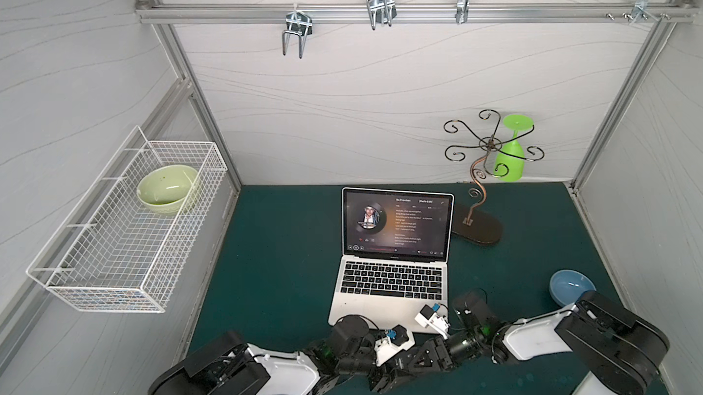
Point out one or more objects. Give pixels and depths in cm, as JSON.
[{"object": "brown copper cup holder stand", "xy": [493, 145], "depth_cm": 88.7}, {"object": "green ceramic bowl", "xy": [164, 190], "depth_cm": 74.8}, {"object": "silver laptop", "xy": [395, 267], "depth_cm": 101.9}, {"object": "green plastic goblet", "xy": [509, 156], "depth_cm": 86.1}, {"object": "white wire basket", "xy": [154, 205], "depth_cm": 67.1}]
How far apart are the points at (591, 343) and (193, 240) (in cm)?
70.5
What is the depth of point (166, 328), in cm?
88.3
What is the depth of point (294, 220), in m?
1.178
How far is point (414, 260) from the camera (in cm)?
103.0
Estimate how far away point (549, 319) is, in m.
0.577
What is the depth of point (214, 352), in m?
0.480
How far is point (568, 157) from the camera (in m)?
1.195
